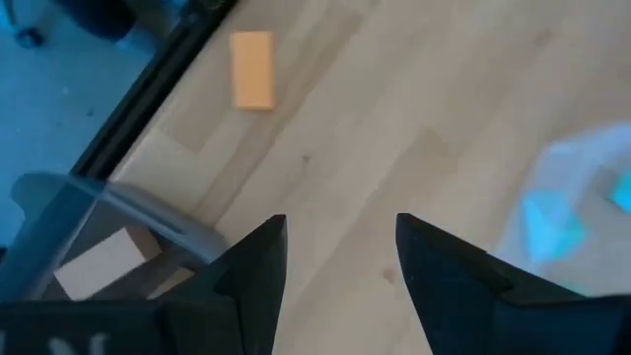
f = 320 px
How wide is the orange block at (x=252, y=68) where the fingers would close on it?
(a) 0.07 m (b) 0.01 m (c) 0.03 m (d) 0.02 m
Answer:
c
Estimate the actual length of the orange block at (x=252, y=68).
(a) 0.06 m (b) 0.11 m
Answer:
a
